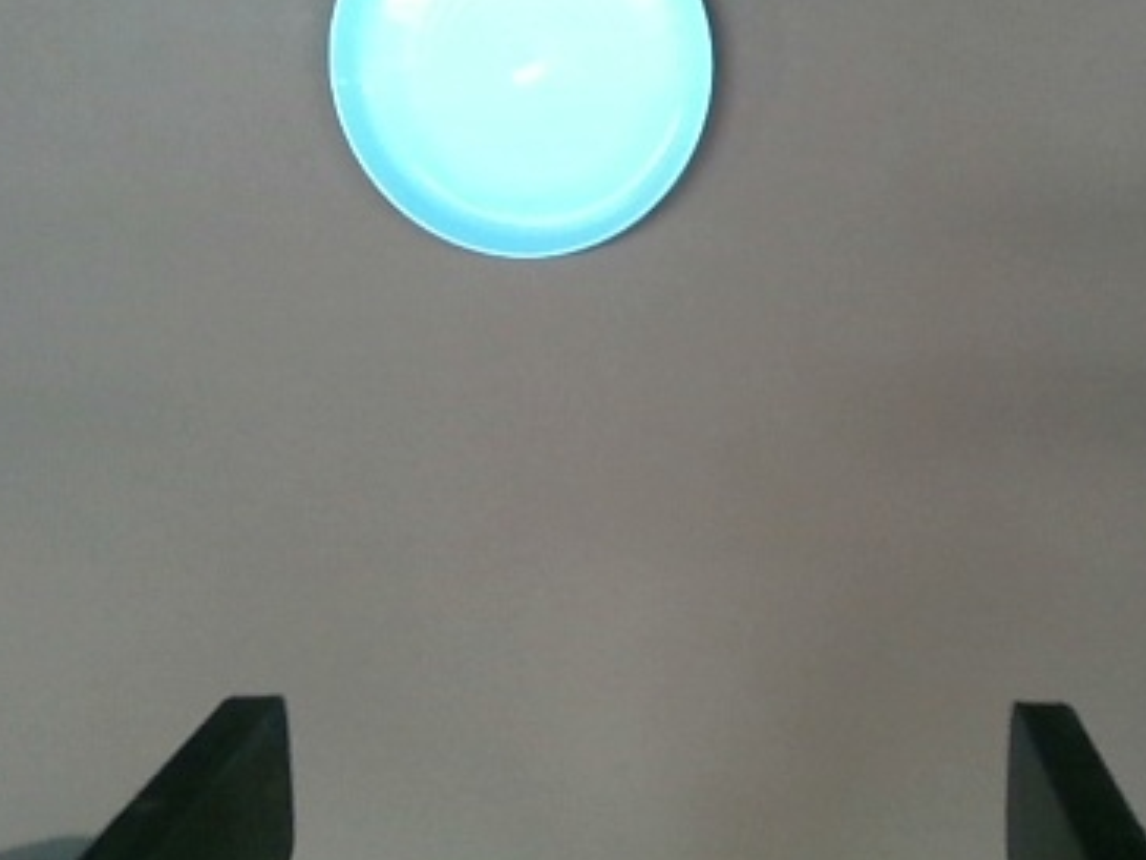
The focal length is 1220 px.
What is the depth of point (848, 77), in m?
0.593
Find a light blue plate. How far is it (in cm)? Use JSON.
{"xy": [521, 51], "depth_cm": 59.3}
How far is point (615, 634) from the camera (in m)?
0.661
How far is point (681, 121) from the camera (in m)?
0.589
